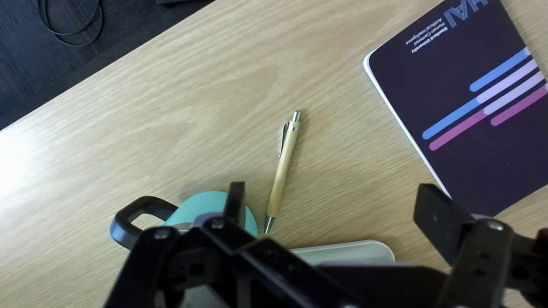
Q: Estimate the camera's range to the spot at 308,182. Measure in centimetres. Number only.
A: 33.3
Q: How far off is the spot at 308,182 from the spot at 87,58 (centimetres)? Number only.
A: 111.7
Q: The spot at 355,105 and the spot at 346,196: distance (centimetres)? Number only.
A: 9.7
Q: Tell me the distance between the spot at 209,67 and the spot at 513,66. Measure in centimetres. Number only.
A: 29.8
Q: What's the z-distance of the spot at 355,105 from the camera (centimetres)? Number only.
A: 31.9
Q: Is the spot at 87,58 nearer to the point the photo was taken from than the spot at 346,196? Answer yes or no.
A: no
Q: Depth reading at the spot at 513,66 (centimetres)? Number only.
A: 30.6
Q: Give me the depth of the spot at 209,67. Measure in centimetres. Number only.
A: 31.4
